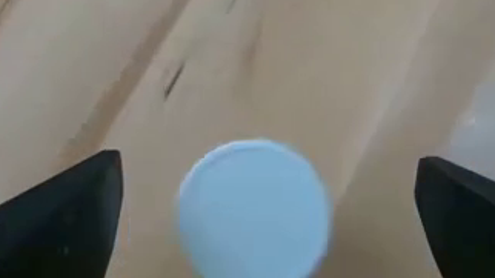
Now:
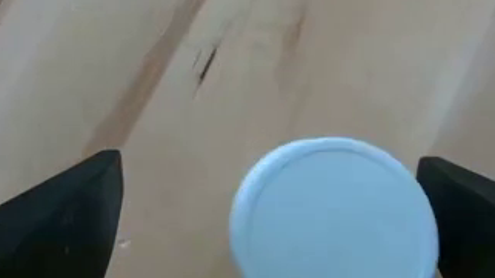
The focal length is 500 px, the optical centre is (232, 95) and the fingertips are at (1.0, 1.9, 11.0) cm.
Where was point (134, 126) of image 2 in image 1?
[108, 132]
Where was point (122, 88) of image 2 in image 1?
[99, 98]
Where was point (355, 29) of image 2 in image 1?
[301, 53]
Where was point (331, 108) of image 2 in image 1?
[277, 121]
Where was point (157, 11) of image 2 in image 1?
[132, 32]
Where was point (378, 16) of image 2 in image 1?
[321, 42]
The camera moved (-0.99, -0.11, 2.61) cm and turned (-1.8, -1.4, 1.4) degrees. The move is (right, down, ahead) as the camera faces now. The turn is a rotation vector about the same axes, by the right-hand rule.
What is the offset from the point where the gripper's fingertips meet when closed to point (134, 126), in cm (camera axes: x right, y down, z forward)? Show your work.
In image 1: (108, 132)
Lens distortion: small
Without the rotation = (108, 132) rotated by (1.8, 1.4, -1.4) degrees = (122, 119)
Parallax in x = 122 - 134 = -12 px
Pixels from centre = 122 - 232 = -110 px
Depth = (focal length * move right - pixels from centre * move ahead) / parallax = (500 * (-0.99) - (-110) * 2.61) / (-12) = (-495 - (-287.1)) / (-12) = -207.9 / (-12) = 17.3 cm
Right of the camera = (x - centre x) * depth / focal length = (134 - 232) * 17.3 / 500 = -3.4 cm
Down from the camera = (y - centre y) * depth / focal length = (126 - 95) * 17.3 / 500 = 1.1 cm
Offset = (right, down, depth) - fingertips = (-3.4, 1.1, 17.3) - (1.0, 1.9, 11.0) = (-4.4, -0.8, 6.3) cm
Would closing now pinch that exact spot? no
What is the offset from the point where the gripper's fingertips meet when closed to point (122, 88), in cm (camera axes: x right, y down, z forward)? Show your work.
In image 1: (99, 98)
Lens distortion: small, but there's too little parallax to triangulate reliably
Depth: about 16.7 cm
Right of the camera = (x - centre x) * depth / focal length = (122 - 232) * 16.7 / 500 = -3.7 cm
Down from the camera = (y - centre y) * depth / focal length = (88 - 95) * 16.7 / 500 = -0.2 cm
Offset = (right, down, depth) - fingertips = (-3.7, -0.2, 16.7) - (1.0, 1.9, 11.0) = (-4.7, -2.1, 5.7) cm
Would closing now pinch that exact spot? no
